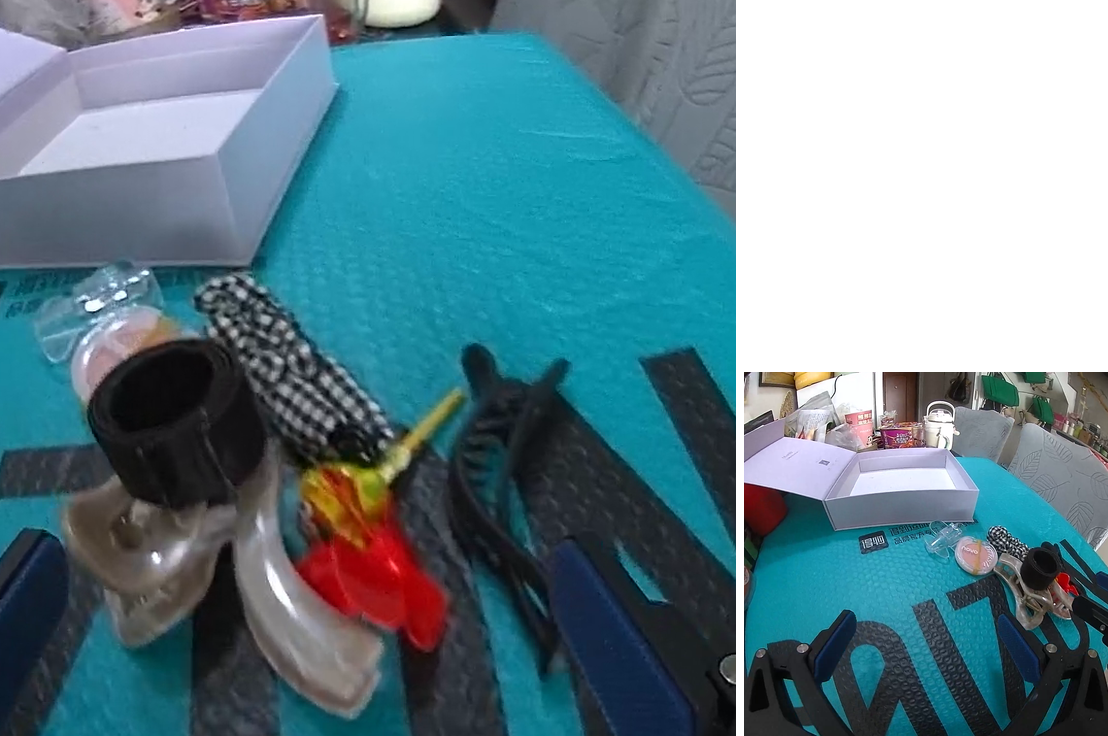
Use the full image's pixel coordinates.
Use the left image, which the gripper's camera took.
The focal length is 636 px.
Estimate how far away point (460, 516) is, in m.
0.179
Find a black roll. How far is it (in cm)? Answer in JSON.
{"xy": [173, 431], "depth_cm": 14.4}
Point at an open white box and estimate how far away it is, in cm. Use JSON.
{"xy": [119, 145], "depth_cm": 41.7}
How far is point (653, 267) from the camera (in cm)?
24.4
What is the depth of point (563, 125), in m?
0.337
